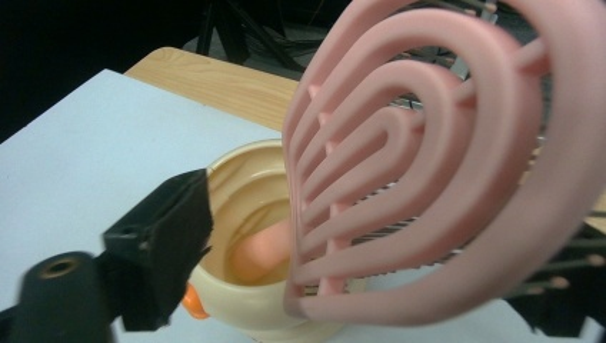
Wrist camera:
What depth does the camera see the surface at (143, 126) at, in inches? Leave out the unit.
14
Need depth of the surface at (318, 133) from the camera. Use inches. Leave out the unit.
3
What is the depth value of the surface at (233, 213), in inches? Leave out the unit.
8
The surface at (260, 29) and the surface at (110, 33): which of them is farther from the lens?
surface at (260, 29)
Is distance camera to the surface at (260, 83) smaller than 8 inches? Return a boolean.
False
